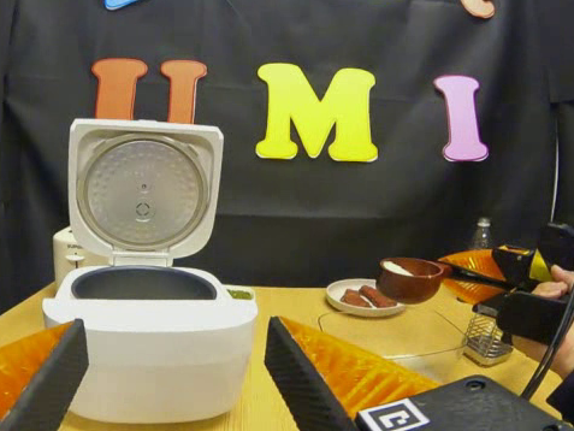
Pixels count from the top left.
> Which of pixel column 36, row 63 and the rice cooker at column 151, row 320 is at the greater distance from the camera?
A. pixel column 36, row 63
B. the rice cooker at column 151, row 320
A
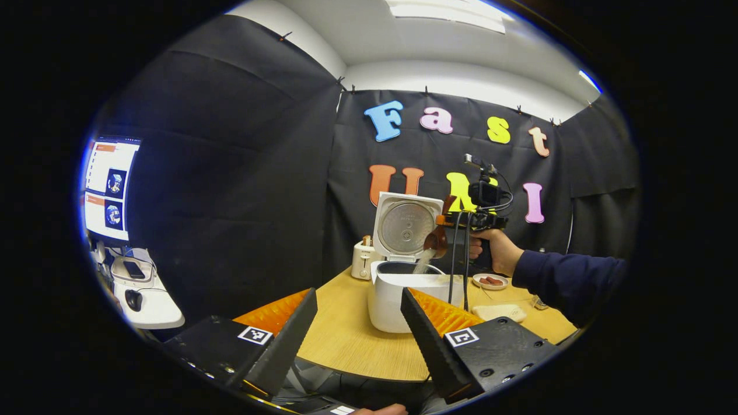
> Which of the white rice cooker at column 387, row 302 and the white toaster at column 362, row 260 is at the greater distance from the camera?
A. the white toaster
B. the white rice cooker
A
